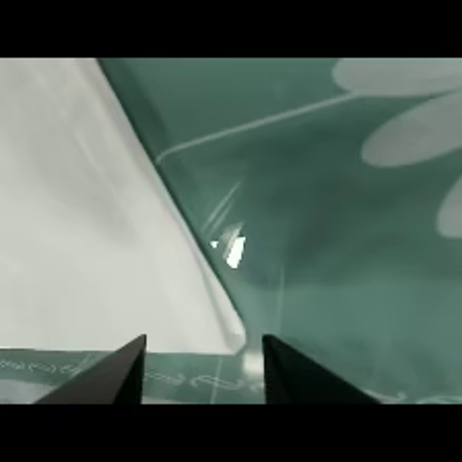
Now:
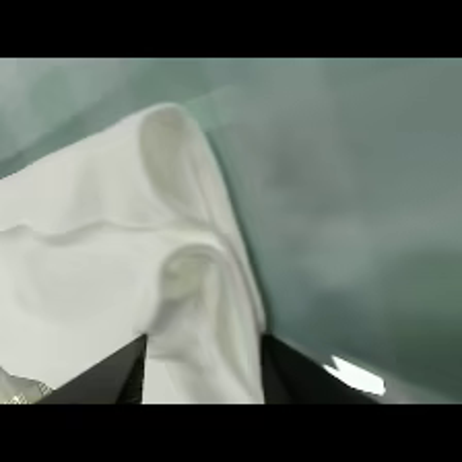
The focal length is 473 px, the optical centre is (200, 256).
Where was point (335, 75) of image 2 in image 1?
out of view
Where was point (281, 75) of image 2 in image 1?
out of view
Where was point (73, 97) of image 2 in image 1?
out of view
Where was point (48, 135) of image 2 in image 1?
out of view
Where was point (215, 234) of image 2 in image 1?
out of view
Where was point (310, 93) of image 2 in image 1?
out of view
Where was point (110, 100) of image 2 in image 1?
out of view
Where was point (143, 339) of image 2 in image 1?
on the gripper
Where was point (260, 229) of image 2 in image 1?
out of view
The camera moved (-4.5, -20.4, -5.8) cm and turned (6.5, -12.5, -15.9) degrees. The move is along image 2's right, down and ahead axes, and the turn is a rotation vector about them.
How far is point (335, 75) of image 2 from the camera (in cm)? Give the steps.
In image 1: out of view, so can't triangulate
Estimated depth: about 12.2 cm
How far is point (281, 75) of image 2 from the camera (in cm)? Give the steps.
In image 1: out of view, so can't triangulate
Estimated depth: about 13.3 cm
